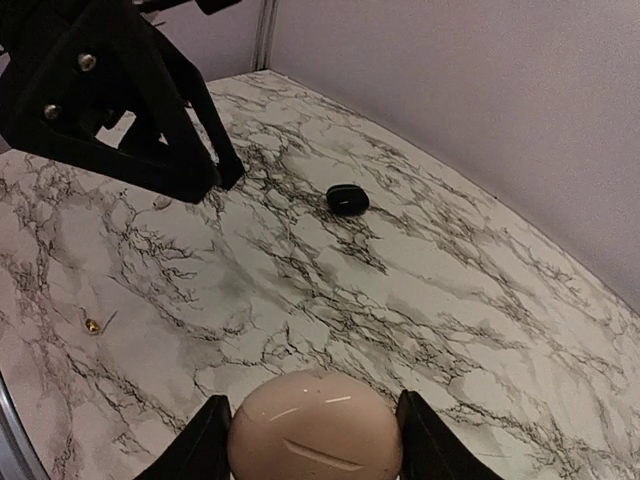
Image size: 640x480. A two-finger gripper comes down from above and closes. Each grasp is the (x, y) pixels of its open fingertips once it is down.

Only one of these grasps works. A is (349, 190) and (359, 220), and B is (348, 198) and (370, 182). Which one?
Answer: A

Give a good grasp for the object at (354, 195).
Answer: [[331, 183], [344, 225]]

